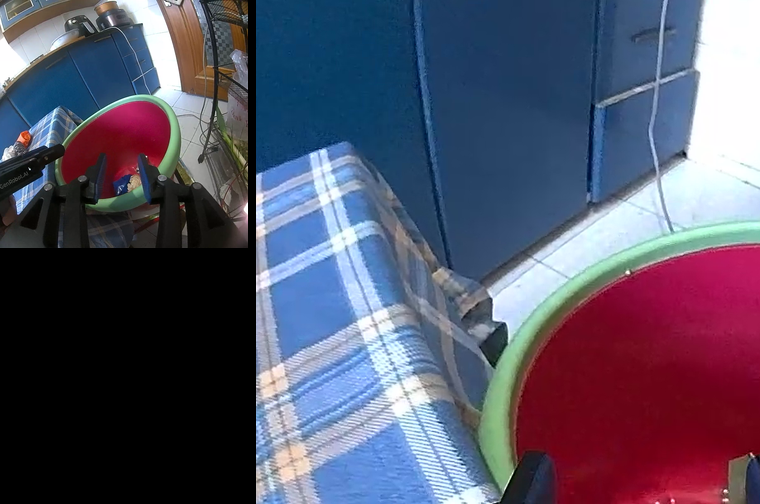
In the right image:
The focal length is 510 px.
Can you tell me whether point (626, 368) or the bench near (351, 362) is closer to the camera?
The bench near (351, 362)
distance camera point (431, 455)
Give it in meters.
0.149 m
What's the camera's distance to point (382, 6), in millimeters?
597 mm
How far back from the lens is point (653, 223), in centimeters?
113.1 cm
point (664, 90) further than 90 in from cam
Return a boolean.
False
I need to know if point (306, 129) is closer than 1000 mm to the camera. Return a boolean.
True
